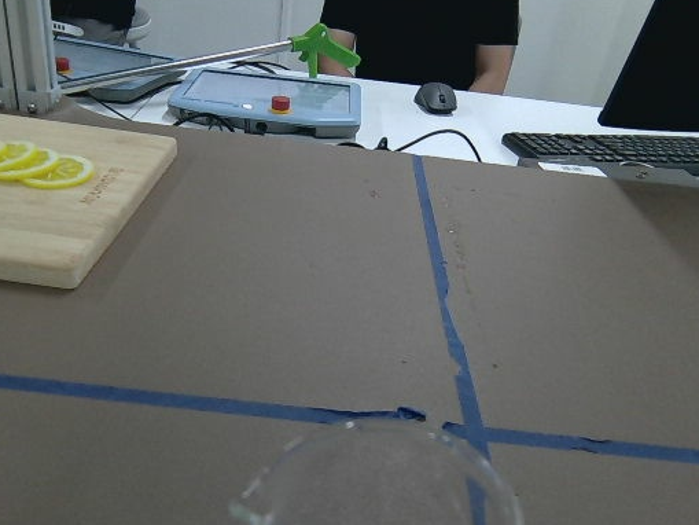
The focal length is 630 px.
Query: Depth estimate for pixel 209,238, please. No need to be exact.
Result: About 0.47m from the camera.
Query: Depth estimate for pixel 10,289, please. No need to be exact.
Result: It's about 0.38m away.
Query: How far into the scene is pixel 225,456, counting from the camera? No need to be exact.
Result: Close to 0.29m.
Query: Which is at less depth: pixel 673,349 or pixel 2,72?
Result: That's pixel 673,349.
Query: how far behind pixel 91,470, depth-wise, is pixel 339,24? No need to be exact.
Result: Around 1.28m deeper.
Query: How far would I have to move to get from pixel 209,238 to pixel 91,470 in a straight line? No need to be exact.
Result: Roughly 0.22m in a straight line.
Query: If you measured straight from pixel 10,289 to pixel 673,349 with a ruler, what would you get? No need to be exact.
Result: Around 0.42m.
